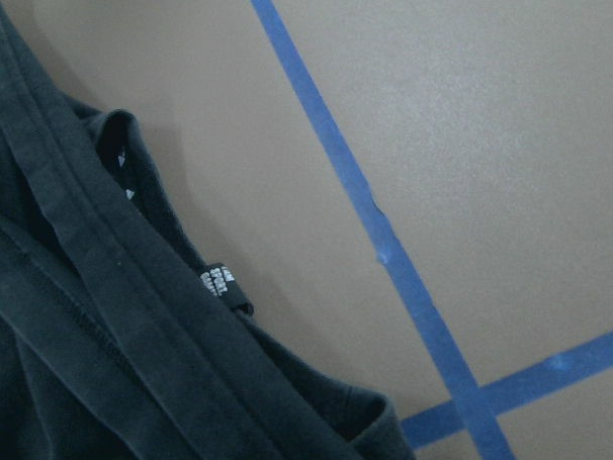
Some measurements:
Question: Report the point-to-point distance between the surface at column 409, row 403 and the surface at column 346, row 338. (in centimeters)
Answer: 3.1 cm

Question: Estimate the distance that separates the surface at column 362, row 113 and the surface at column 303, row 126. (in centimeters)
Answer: 2.7 cm

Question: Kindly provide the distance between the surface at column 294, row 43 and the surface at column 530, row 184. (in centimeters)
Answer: 13.2 cm

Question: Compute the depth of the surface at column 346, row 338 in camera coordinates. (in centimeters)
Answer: 17.4 cm

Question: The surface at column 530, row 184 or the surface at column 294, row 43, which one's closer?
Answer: the surface at column 530, row 184

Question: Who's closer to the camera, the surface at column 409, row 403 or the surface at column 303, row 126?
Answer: the surface at column 409, row 403

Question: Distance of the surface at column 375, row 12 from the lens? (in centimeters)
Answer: 22.9 cm

